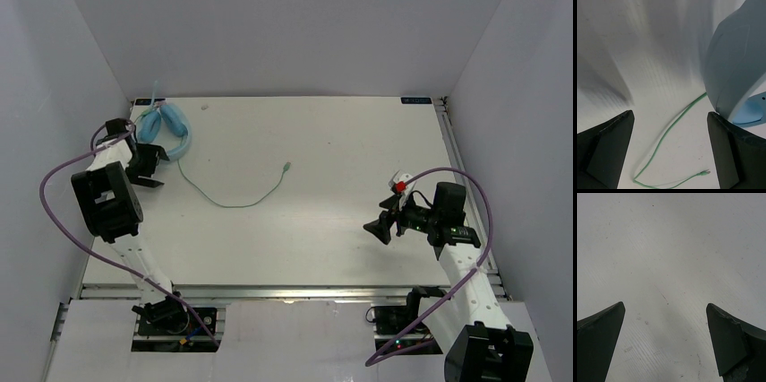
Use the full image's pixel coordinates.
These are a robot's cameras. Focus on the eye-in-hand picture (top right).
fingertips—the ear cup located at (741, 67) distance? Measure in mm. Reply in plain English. The straight-line distance between the gripper tips and the ear cup located at (741, 67) is 81 millimetres.
